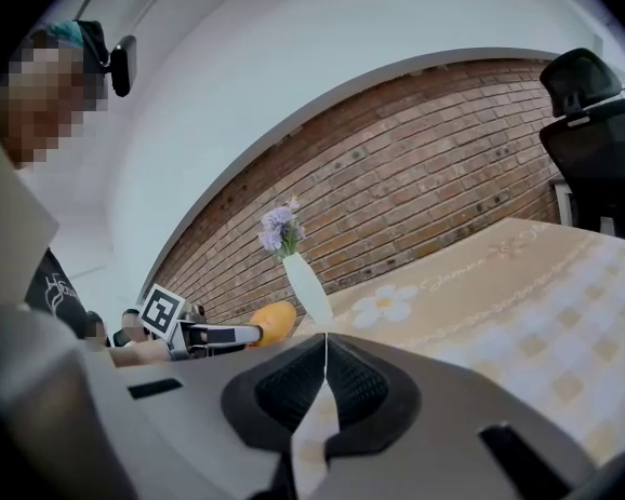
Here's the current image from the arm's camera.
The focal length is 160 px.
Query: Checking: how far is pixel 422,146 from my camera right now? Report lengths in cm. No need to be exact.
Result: 52cm
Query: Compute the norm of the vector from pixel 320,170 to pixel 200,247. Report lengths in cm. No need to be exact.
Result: 94cm
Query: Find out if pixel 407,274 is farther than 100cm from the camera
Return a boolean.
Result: false
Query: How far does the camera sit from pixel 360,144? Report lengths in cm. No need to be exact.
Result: 59cm
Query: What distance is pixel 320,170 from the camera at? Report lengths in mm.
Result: 669mm
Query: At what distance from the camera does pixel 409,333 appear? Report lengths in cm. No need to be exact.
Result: 25cm
